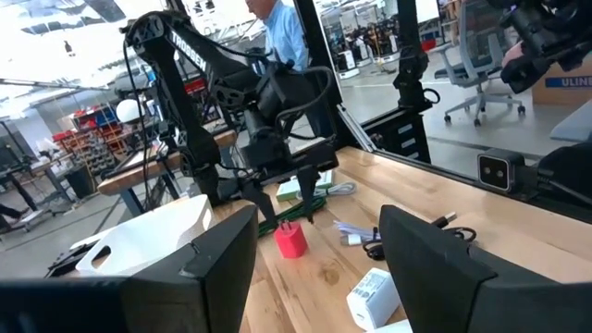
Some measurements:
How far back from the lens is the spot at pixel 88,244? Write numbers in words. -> Seventy-one centimetres
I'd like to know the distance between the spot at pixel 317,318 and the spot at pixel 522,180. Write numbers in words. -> Thirty-two centimetres
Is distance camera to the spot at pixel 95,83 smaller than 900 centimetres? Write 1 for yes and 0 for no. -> 1
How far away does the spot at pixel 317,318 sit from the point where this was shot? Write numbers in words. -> Thirty-two centimetres
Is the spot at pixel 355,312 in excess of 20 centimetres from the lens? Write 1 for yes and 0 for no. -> 1
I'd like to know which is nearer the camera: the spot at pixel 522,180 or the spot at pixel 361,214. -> The spot at pixel 522,180
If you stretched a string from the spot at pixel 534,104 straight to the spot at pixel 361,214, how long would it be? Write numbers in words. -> Three hundred thirty-six centimetres
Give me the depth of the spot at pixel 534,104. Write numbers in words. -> Two hundred ninety-one centimetres
